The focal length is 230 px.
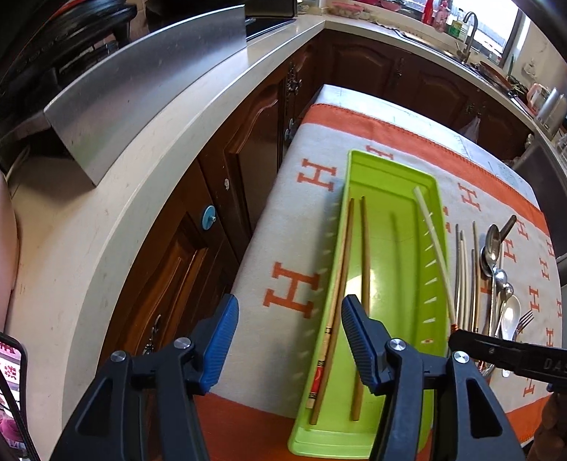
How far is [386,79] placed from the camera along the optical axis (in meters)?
0.715

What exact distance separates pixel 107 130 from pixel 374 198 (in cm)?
29.4

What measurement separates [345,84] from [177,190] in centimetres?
90.2

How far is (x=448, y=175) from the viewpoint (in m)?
0.304

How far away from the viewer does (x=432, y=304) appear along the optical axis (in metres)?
0.179

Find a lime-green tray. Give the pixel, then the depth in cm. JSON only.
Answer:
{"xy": [392, 169], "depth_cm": 24.6}

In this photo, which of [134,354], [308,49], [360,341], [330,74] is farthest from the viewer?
[330,74]

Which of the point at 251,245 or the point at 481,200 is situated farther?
the point at 481,200

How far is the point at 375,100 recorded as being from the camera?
0.410m

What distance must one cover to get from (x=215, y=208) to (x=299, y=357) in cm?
25.1

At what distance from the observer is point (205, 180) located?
29.1 centimetres

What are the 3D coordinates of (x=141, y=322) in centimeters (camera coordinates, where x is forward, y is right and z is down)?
(21.4, -16.6, 10.4)

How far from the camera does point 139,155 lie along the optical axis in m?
0.163

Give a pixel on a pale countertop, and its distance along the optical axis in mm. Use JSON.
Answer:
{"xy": [140, 176], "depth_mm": 151}

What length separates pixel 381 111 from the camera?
38.6 centimetres

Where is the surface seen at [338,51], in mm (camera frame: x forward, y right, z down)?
(686, 214, -719)

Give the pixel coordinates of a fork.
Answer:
[524, 319]

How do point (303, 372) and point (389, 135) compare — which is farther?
point (389, 135)

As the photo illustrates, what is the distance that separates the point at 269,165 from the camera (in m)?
0.566

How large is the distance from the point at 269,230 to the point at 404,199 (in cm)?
17.9
